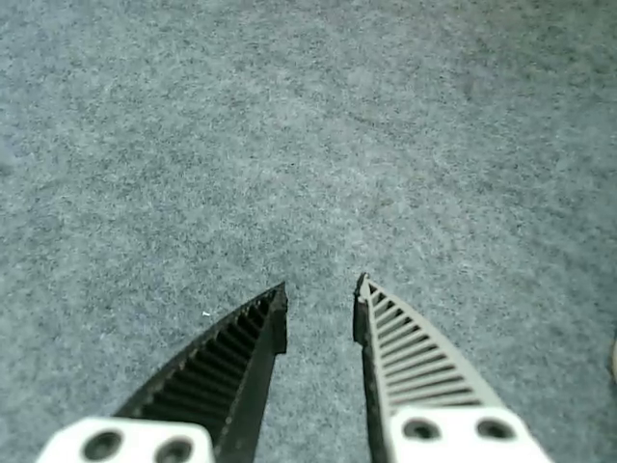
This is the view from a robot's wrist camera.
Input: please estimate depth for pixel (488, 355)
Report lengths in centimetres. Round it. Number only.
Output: 16
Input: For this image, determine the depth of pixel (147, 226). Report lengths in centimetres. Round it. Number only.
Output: 19
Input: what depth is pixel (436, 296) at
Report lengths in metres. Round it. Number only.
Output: 0.17
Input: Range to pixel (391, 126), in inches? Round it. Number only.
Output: 8
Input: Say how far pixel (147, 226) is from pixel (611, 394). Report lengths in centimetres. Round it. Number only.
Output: 19
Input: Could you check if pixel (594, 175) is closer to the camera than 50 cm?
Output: yep
